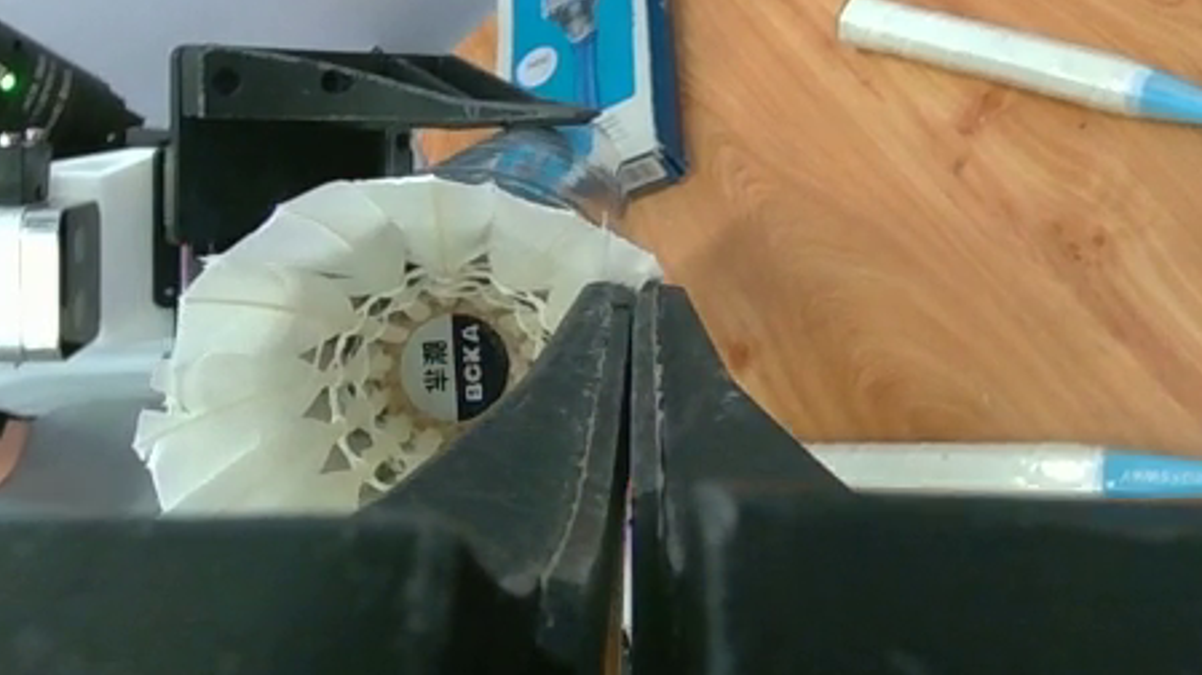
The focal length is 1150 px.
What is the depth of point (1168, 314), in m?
0.471
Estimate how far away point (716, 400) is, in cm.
10.0
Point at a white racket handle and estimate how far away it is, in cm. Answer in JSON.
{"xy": [1088, 76], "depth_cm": 51.5}
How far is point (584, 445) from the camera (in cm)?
9.0
